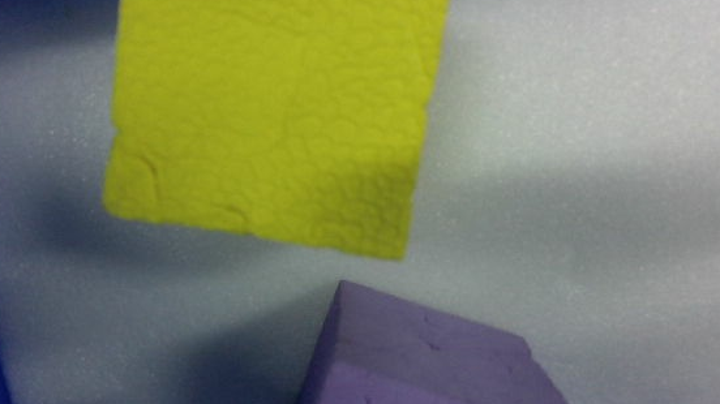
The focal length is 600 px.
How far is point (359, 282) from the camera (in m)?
0.183
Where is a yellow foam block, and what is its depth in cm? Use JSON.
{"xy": [278, 38], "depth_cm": 11.2}
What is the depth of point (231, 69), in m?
0.113
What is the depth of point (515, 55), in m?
0.171
